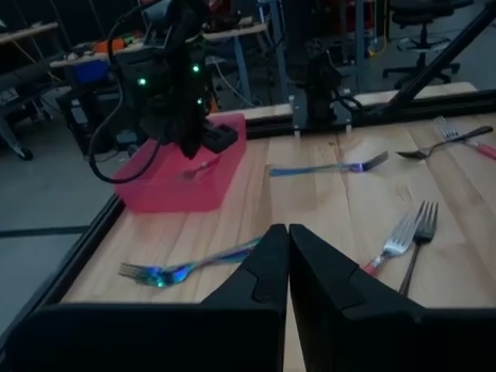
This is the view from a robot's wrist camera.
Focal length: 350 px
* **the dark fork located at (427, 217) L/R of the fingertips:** right
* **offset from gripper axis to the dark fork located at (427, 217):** 0.207 m right; 0.143 m down
